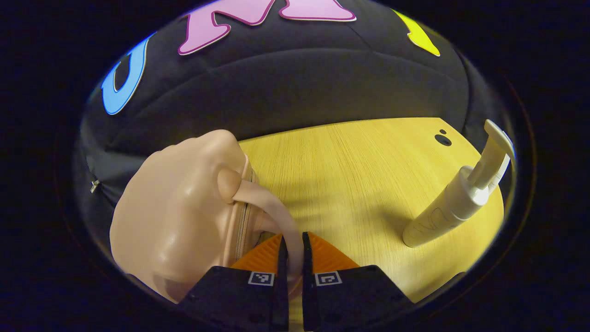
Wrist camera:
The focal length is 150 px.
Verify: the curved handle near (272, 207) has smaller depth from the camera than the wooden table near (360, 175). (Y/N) Y.
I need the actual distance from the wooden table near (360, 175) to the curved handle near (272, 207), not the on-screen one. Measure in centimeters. Best guess: 20.3 cm.
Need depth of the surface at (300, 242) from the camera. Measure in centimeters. It's roughly 10.9 cm from the lens.
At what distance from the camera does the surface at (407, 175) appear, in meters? Depth: 0.237 m.
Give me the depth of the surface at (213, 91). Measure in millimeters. 247 mm or so.
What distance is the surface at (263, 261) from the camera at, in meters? About 0.085 m from the camera.
